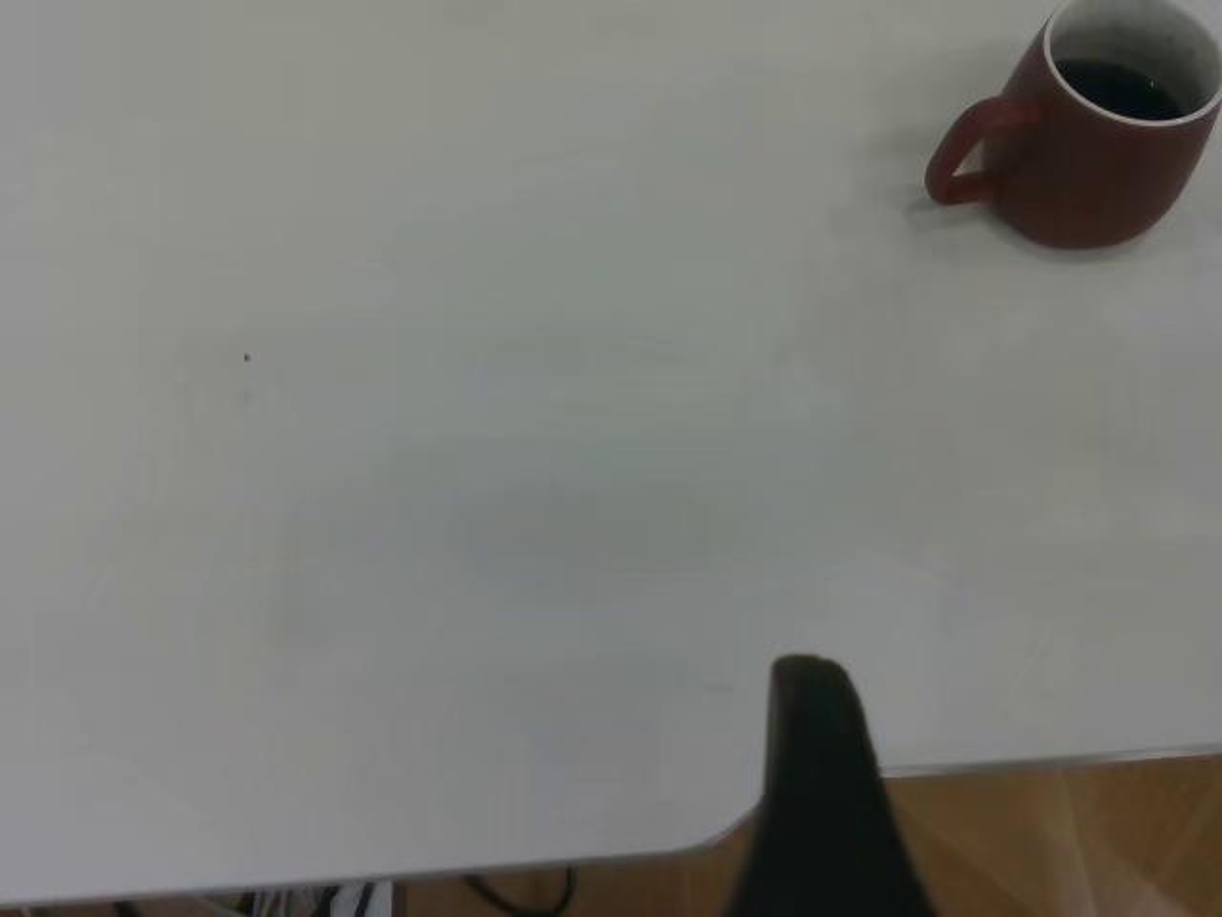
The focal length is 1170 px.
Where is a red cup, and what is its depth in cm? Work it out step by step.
Location: (1093, 130)
Edge pixels: (1015, 66), (1170, 205)
Apparent size = √((1170 - 1015)² + (205 - 66)²) = 208 px
Actual size ≈ 9.7 cm
Depth = focal length × actual size / apparent size = 1170 × 9.7 / 208 = 54.6 cm
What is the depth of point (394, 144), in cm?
60.2
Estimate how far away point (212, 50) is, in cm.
62.9
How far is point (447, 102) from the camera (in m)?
0.614
